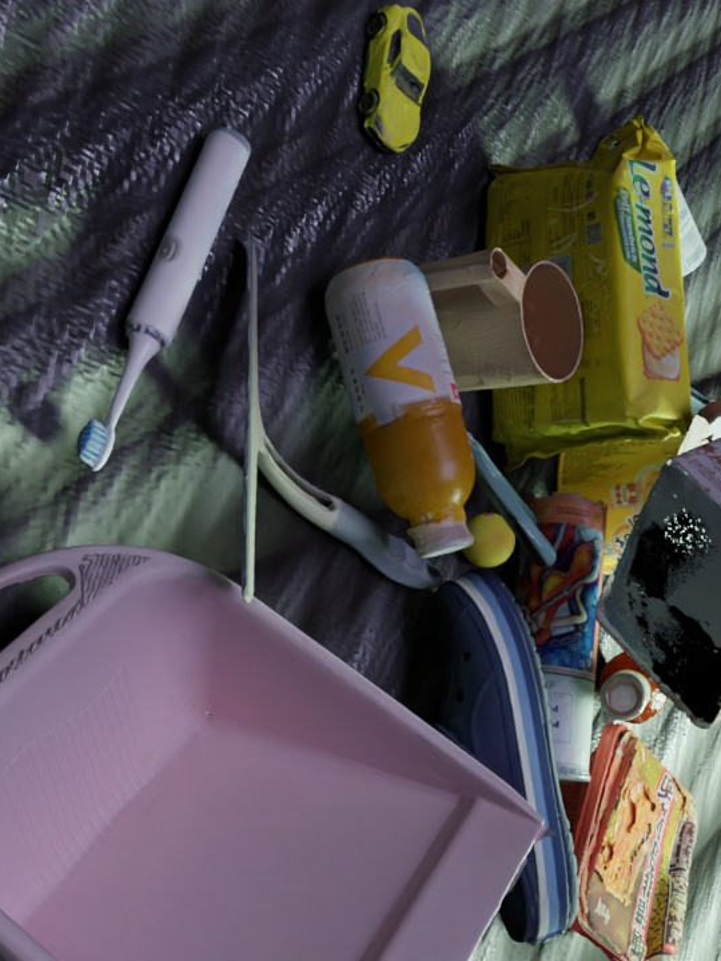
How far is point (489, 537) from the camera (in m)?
0.881
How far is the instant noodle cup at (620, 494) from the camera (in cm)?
105.6
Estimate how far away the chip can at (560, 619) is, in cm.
94.4
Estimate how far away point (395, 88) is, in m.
0.840
